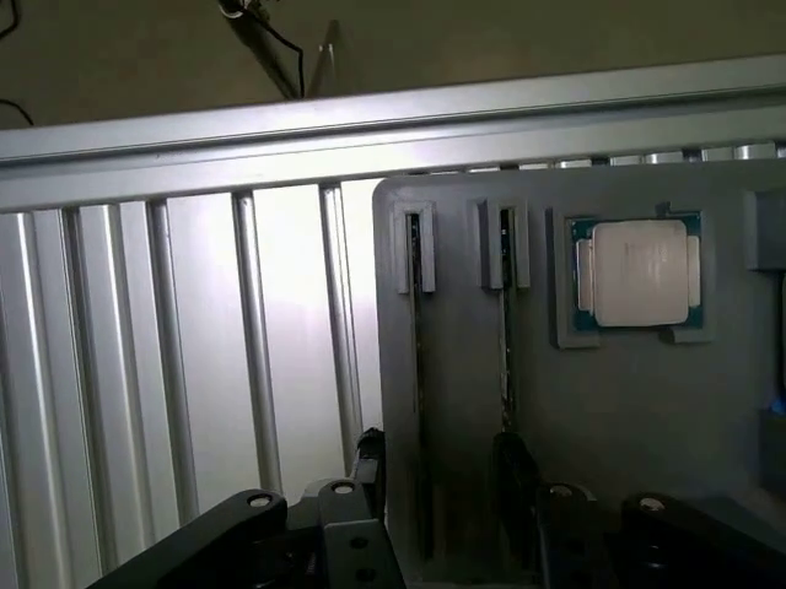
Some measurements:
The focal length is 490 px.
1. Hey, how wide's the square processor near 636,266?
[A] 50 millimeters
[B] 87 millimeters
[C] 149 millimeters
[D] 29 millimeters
[A]
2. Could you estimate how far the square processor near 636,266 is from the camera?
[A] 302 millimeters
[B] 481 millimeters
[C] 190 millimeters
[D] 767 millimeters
[C]
